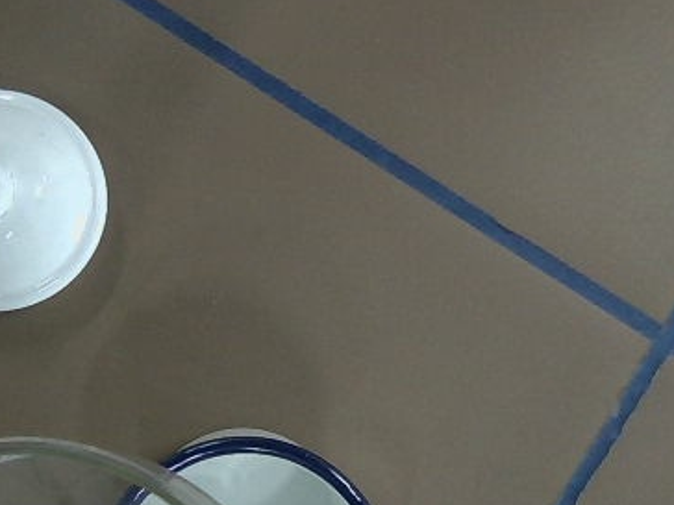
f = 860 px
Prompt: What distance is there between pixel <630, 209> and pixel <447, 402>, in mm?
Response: 134 mm

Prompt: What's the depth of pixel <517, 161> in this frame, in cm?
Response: 44.7 cm

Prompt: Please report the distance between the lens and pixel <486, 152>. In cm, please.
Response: 44.6 cm

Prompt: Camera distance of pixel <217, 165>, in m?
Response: 0.428 m

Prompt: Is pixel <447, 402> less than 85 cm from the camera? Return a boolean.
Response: true

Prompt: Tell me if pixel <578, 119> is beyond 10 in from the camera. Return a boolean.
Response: true

